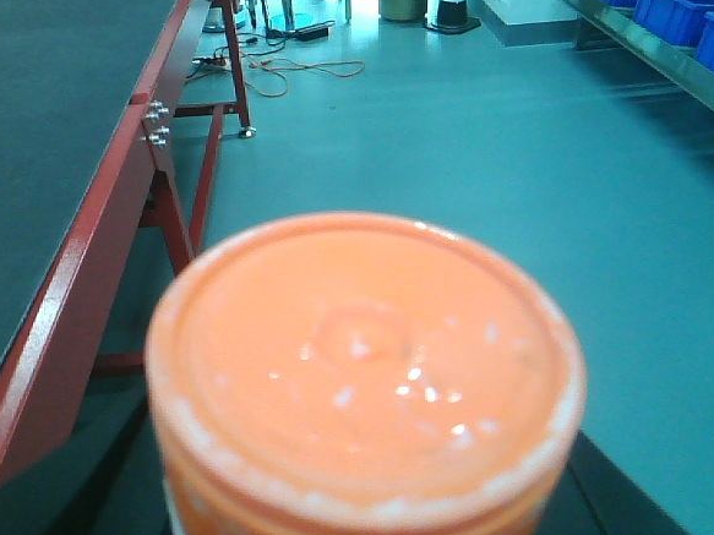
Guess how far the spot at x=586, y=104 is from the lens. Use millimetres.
2544 millimetres.

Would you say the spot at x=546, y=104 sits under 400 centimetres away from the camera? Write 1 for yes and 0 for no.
1

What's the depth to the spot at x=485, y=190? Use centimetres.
209.0 centimetres.

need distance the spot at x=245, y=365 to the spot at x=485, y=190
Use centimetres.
207.9 centimetres.

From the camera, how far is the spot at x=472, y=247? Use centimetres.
9.7 centimetres.

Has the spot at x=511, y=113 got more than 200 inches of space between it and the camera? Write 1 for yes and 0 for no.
0

